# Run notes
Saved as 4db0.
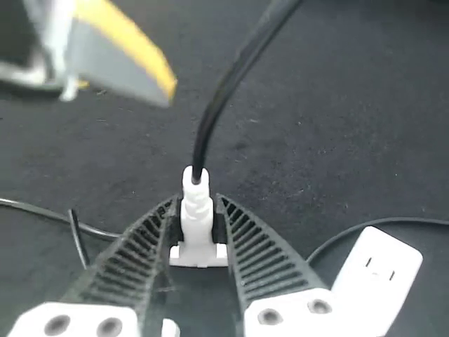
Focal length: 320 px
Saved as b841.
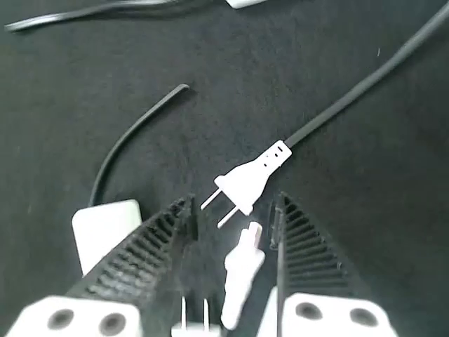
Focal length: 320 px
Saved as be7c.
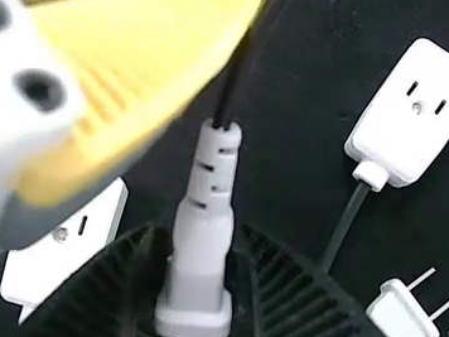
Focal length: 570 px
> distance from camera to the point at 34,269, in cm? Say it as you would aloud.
Nineteen centimetres.
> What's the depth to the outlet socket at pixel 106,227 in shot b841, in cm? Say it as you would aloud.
Seventeen centimetres.
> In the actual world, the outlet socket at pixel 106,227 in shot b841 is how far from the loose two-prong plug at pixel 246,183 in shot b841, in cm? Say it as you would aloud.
Eight centimetres.
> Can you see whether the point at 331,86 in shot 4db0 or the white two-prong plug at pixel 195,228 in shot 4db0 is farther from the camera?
The point at 331,86 in shot 4db0.
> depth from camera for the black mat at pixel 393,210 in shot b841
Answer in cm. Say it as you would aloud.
Fifteen centimetres.
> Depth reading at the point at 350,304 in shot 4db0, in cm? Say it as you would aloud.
Sixteen centimetres.
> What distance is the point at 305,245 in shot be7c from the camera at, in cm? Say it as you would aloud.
Twenty-one centimetres.
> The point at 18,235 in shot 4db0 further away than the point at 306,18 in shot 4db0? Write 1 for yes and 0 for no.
0
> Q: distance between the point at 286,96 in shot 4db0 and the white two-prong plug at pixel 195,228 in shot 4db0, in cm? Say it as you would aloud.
Eighteen centimetres.
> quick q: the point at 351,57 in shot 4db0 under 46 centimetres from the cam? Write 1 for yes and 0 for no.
1
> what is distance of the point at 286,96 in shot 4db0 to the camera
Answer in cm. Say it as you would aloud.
Twenty-seven centimetres.
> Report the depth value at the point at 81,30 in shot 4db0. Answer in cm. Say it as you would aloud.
Ten centimetres.
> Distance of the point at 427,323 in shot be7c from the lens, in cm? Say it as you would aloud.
Nineteen centimetres.
